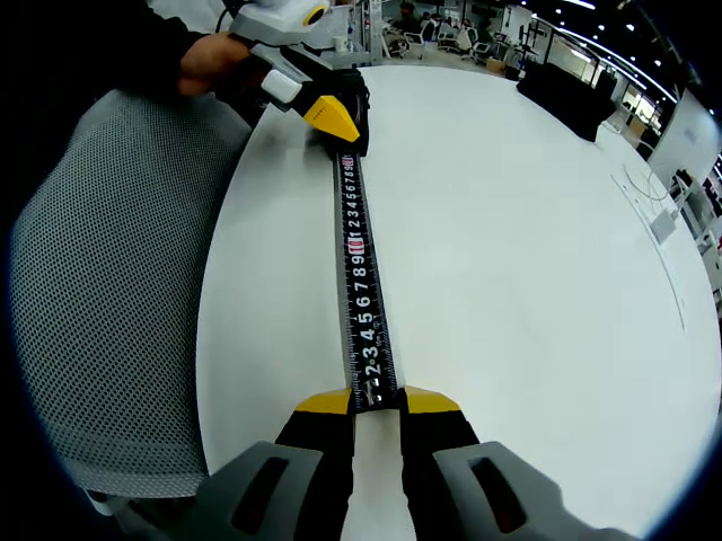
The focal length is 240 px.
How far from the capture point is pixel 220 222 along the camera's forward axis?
191 millimetres

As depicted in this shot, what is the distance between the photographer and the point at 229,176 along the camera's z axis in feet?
0.817

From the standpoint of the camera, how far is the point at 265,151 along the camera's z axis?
0.789 ft

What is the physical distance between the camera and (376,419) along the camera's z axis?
0.116 meters

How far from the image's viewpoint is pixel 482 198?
7.36 inches

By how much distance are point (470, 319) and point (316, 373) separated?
0.101 m

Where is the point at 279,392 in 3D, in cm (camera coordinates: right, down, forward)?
(-5.5, 7.0, 12.6)

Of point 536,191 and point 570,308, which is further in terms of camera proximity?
point 536,191

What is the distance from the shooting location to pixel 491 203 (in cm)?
18.5

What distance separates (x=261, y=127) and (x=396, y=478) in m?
0.418

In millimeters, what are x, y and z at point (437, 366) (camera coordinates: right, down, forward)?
(39, 52, 129)

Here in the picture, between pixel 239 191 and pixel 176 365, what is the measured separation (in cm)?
17.8

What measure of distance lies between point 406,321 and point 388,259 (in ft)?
0.148

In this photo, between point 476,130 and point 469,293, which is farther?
point 476,130

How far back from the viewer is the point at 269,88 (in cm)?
14.1

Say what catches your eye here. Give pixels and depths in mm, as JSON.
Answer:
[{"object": "blade", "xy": [359, 260], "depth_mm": 152}, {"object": "case", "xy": [352, 97], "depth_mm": 172}]

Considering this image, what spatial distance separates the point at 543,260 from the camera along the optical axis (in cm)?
15.7

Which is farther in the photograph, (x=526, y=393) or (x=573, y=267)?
(x=573, y=267)
